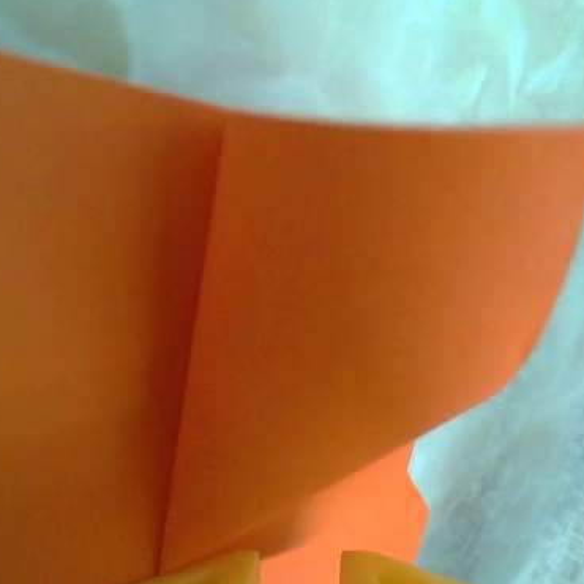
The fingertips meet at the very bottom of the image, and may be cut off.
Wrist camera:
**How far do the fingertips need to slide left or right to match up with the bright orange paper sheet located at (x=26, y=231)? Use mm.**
24 mm to the left.

